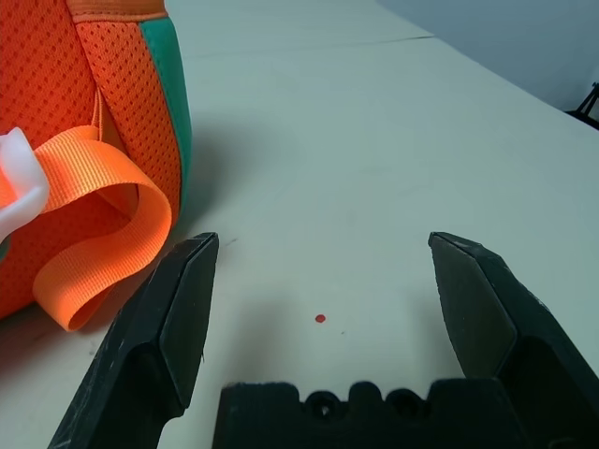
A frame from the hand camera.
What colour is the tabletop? Pale greenish white
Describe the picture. A black gripper's two fingers are open above a pale surface, with an orange mesh bag with a looped strap on the left.
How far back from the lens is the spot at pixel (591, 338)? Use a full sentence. Measured from the camera, the spot at pixel (591, 338) is 14.9 centimeters away.
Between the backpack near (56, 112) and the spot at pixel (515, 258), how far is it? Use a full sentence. The Euclidean distance from the spot at pixel (515, 258) to the backpack near (56, 112) measures 21.4 centimeters.
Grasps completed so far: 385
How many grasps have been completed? 385 grasps have been completed.
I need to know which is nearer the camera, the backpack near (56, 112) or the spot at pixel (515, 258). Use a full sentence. Of the backpack near (56, 112) and the spot at pixel (515, 258), the camera is closer to the backpack near (56, 112).
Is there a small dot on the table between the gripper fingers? Yes, there is a small dot on the table between the fingers.
